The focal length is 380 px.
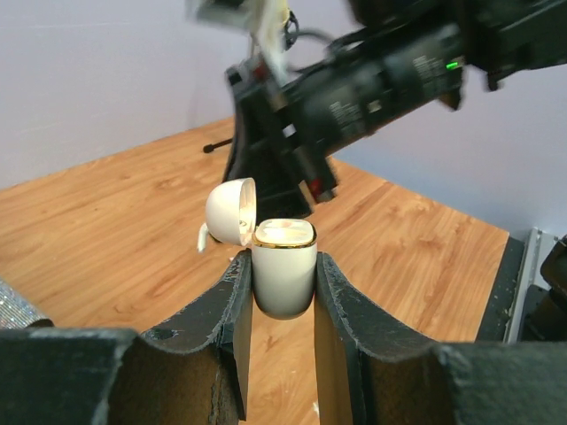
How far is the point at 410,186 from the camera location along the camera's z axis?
2.841 feet

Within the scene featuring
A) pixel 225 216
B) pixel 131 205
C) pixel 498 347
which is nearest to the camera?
pixel 498 347

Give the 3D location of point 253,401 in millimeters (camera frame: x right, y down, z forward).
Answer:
(-30, 192, 386)

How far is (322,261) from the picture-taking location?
0.432ft

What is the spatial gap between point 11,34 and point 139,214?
305 millimetres

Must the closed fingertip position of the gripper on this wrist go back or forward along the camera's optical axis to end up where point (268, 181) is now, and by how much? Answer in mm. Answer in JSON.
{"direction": "forward", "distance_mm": 113}

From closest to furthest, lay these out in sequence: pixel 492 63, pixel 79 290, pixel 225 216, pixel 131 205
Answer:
pixel 225 216, pixel 492 63, pixel 79 290, pixel 131 205

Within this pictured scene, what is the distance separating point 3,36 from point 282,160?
0.527 meters

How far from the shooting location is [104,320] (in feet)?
1.449

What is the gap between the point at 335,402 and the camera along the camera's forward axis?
78 mm

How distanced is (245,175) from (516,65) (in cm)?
18.2

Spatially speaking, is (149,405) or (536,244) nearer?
(149,405)

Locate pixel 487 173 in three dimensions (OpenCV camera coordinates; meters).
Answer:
(0.413, -0.078, 0.764)

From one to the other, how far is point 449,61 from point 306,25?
28.06 inches

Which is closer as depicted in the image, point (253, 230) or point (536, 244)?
point (253, 230)

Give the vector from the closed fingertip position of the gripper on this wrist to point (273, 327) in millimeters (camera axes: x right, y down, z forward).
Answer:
(-13, 122, 318)

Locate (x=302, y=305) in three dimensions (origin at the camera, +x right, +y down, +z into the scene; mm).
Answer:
(6, 31, 126)

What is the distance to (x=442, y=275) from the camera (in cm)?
59.7

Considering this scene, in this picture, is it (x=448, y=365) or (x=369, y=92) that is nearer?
(x=448, y=365)

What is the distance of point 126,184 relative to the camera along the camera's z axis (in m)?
0.675

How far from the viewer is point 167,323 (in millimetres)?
82

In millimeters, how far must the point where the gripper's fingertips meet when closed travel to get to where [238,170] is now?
119

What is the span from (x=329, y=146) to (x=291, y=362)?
0.919 ft

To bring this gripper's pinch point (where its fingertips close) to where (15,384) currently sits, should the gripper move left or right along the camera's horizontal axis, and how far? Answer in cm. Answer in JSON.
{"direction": "left", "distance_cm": 2.3}

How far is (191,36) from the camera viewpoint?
2.610 ft

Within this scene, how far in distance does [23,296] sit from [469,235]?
2.311ft

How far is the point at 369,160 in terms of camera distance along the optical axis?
895 millimetres
